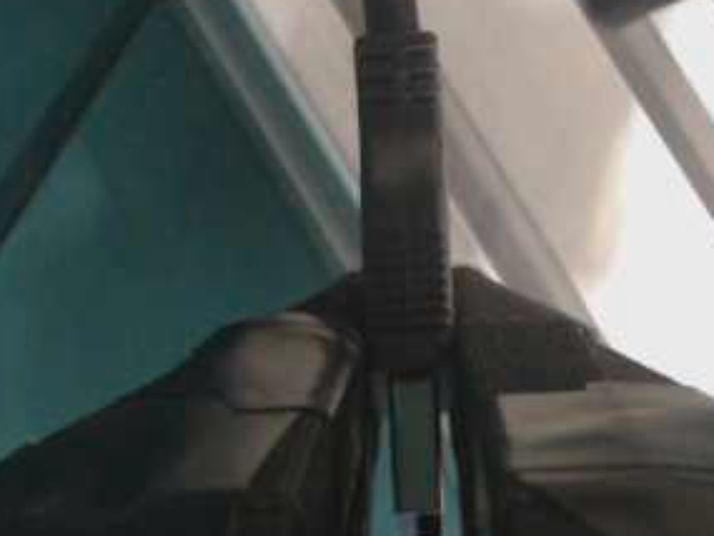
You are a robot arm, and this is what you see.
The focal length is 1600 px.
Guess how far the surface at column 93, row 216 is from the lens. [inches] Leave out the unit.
8.5
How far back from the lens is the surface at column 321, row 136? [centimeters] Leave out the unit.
19.4
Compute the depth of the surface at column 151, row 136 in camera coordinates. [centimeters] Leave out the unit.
22.0
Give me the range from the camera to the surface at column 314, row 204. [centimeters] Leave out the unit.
20.9
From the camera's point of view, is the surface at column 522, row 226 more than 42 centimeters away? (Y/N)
N
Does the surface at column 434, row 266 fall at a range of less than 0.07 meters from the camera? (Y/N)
N
